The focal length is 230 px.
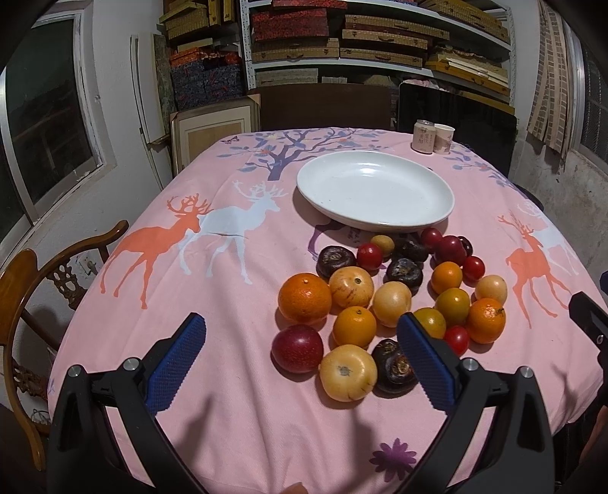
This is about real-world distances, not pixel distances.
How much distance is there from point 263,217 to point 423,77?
5.118 ft

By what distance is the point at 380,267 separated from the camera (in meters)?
0.255

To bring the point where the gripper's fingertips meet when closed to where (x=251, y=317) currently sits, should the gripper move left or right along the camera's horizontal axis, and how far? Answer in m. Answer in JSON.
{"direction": "left", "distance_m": 0.045}

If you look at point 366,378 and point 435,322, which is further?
point 435,322

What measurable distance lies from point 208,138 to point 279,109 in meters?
0.497

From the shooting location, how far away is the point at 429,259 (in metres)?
0.258

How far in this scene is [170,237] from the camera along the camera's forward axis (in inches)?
11.93

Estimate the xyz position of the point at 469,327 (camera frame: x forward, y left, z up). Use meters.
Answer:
(0.166, -0.157, -0.072)

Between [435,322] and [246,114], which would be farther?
[246,114]

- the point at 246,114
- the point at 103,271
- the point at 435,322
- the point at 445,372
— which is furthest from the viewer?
the point at 246,114

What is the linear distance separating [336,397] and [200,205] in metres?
0.351

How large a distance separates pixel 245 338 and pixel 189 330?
0.343 ft

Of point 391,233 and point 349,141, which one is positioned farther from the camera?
point 349,141

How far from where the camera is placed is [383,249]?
0.253 meters

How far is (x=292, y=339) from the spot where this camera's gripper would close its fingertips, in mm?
43

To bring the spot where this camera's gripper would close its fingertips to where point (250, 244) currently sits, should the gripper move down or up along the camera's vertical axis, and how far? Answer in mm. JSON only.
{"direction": "up", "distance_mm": 43}

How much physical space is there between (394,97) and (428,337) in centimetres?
155.2

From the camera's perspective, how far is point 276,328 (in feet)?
0.656

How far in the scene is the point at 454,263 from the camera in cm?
21.1

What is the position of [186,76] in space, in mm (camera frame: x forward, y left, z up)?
(1169, 809, 1239)

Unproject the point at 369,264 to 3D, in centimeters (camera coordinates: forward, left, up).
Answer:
(23.9, -7.3, -1.5)

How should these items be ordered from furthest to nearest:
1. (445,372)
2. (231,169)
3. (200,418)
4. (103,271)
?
(231,169) > (103,271) > (200,418) > (445,372)

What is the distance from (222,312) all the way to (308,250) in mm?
123

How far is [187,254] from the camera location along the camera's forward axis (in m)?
0.280

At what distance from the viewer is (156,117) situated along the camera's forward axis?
1182mm

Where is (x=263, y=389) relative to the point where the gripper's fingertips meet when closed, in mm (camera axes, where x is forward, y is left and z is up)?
(23, 28, -71)

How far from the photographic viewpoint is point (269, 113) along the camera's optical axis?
1280 millimetres
